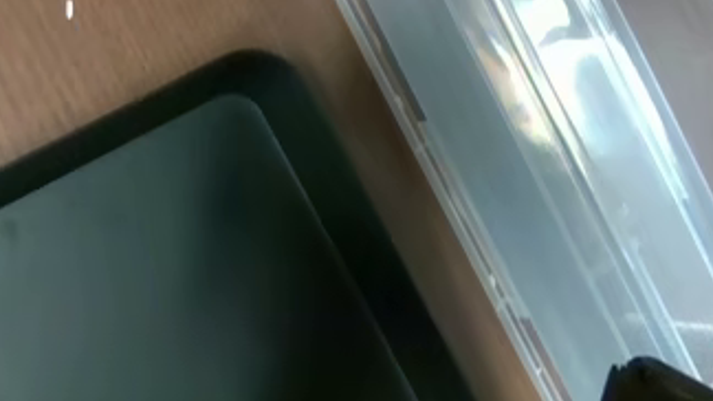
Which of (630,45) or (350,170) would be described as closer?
(350,170)

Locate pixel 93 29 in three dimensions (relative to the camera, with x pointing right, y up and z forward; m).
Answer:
(-0.110, 0.071, 0.285)

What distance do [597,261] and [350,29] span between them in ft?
0.485

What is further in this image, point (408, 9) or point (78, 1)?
point (408, 9)

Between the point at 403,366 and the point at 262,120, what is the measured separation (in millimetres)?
127

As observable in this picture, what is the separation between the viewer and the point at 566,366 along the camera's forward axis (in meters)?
0.351

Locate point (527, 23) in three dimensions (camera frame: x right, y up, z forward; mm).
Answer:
(86, 90, 366)

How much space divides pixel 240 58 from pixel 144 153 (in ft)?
0.185

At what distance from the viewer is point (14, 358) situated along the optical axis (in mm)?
267

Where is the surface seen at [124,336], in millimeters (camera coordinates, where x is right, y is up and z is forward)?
(-93, -54, 283)

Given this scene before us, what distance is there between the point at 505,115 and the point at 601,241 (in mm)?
56

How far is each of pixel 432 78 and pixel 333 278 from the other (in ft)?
0.324

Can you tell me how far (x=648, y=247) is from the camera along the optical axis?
38.6cm

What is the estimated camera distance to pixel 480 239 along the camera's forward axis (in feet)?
1.130

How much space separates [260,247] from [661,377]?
23.3 cm

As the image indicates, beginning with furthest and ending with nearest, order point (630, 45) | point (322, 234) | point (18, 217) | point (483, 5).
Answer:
point (630, 45)
point (322, 234)
point (18, 217)
point (483, 5)

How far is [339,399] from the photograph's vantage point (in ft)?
1.044

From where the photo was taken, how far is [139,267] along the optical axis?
0.287m

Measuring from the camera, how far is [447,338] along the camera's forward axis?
0.341 meters

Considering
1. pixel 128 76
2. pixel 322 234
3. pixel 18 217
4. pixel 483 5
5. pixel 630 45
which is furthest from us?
pixel 630 45

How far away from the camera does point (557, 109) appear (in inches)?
9.90

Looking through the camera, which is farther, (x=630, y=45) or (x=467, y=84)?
(x=630, y=45)

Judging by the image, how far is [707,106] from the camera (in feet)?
1.158
